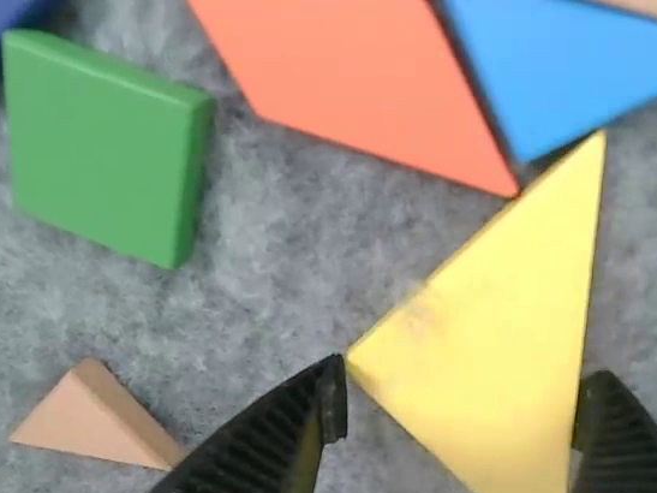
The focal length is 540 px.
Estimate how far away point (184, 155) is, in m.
0.097
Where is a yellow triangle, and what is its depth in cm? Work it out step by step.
Position in the image: (471, 363)
Opposite edges: (378, 323), (582, 346)
Apparent size = √((582 - 378)² + (346 - 323)²) = 205 px
Physical size ≈ 4.0 cm
Depth = focal length · physical size / apparent size = 540 · 4.0 / 205 = 10.5 cm
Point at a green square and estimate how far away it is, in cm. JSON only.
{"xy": [108, 137], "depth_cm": 9.8}
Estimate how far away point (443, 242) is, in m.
0.105
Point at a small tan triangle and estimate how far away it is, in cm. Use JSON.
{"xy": [90, 417], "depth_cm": 13.1}
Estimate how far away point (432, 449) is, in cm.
11.9
